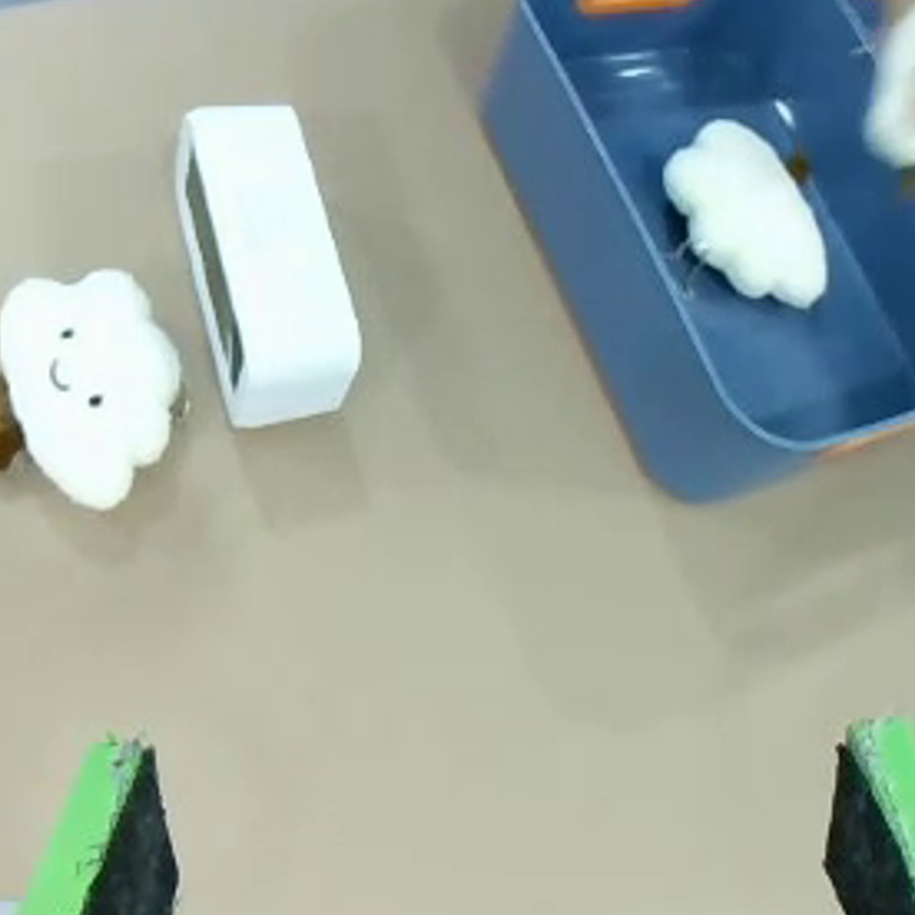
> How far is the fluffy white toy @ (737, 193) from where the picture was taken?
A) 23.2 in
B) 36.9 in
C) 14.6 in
A) 23.2 in
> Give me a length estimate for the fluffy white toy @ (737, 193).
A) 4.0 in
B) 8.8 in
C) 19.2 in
A) 4.0 in
